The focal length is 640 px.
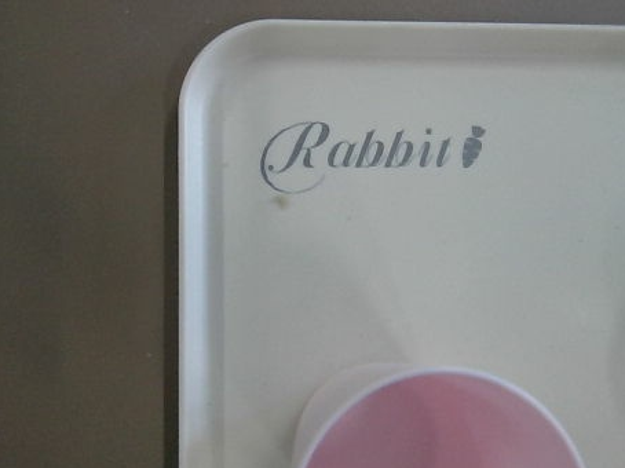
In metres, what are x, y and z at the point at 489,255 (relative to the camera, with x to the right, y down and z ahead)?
(0.068, 0.008, 0.247)

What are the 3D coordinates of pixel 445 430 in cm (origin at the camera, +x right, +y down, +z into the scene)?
(4.9, 7.2, 24.0)

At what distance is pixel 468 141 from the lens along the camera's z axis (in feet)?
0.819

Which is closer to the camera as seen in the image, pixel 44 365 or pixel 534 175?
pixel 44 365

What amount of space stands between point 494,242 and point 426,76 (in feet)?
0.230

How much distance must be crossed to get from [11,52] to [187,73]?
0.067 meters

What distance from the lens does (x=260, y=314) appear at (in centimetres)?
23.6

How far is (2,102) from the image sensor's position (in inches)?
9.12

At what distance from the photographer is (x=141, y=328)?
9.12 inches

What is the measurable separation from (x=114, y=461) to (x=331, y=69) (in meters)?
0.164

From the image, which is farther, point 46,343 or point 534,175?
point 534,175

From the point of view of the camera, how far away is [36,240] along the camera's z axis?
0.230 metres

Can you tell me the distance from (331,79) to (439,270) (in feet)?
0.277

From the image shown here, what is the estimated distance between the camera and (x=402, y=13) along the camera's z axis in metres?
0.252

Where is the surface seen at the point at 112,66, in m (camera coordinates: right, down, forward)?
(-0.075, -0.063, 0.237)

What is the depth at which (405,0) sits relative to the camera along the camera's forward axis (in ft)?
0.827

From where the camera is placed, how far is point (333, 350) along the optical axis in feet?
0.782

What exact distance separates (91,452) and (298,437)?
73mm

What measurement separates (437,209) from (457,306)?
0.123 feet

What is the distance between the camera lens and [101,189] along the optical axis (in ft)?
0.766
